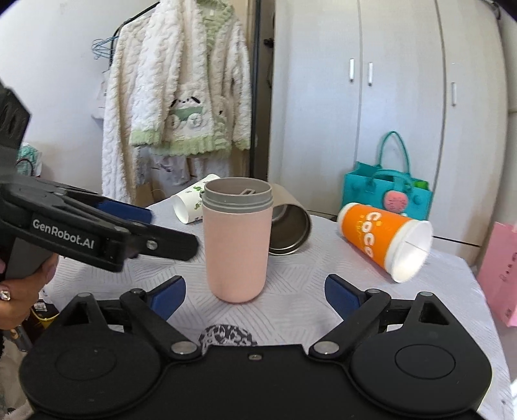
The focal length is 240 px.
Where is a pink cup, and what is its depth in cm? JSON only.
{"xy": [237, 206], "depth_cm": 18.2}
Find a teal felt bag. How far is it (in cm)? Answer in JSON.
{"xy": [390, 190], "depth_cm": 65.5}
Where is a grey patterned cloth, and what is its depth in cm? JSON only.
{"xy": [291, 311], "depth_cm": 22.4}
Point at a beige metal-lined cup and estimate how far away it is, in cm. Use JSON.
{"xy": [291, 226], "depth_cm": 33.7}
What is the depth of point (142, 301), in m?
0.080
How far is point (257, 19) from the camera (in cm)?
58.2
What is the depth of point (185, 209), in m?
0.371
